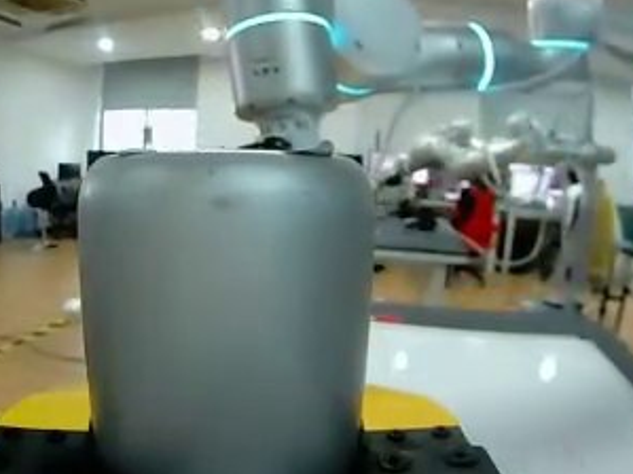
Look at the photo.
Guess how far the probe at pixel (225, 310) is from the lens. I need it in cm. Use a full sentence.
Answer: The range from the camera to the probe at pixel (225, 310) is 7.1 centimeters.
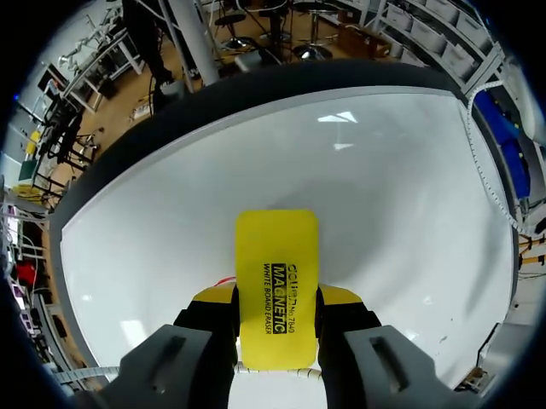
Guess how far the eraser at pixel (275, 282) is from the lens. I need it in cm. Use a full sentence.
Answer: The range from the camera to the eraser at pixel (275, 282) is 9.5 centimeters.
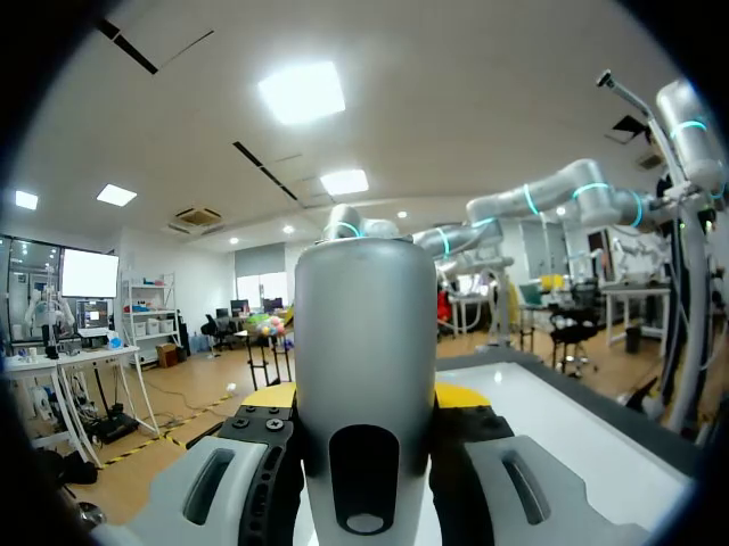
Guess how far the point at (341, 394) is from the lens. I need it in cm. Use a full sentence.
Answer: The range from the camera to the point at (341, 394) is 7.1 centimeters.
